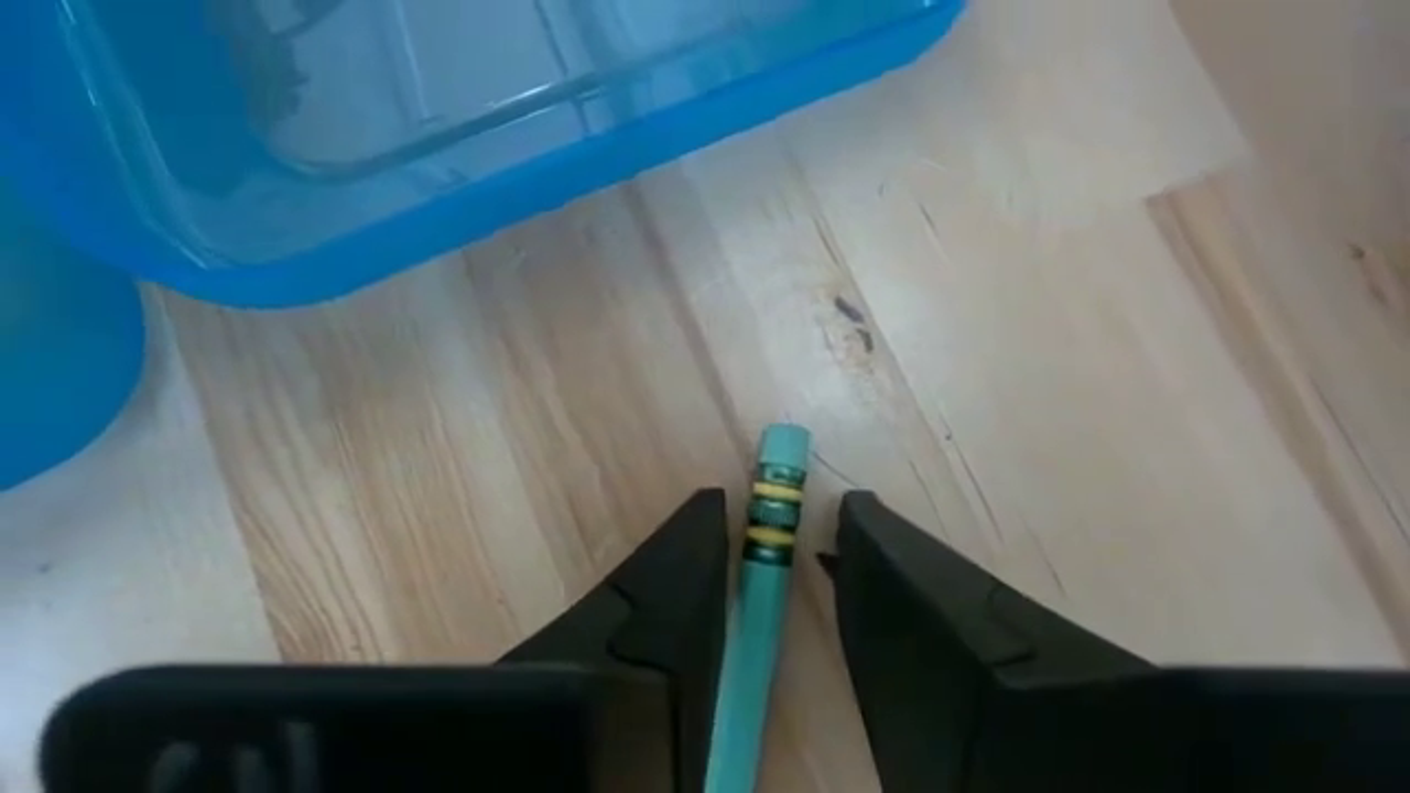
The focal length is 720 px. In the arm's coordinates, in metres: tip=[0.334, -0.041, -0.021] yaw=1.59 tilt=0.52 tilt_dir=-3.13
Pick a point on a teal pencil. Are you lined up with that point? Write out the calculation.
Teal pencil: at (763, 595)
Where the gripper would land: (782, 520)
Error right in the picture ≈ -0.004 m
Error up in the picture ≈ -0.010 m
Picture right, in the arm's axes = (cos(yaw), sin(yaw)) = (cos(1.59), sin(1.59)) = (-0.019, 1.000)
Picture up, in the arm's axes = (-sin(yaw), cos(yaw)) = (-1.000, -0.019)
Move = error right * picture right + error up * picture up = -0.004 * (-0.019, 1.000) + (-0.010) * (-1.000, -0.019) = (0.010, -0.004) m
Goal = tip + move = (0.334, -0.041) + (0.010, -0.004) = (0.344, -0.045) m
Length of the move = sqrt(0.010^2 + (-0.004)^2) = 0.011 m
Lined up (within 0.02 m)? 0.011 < 0.02, so yes
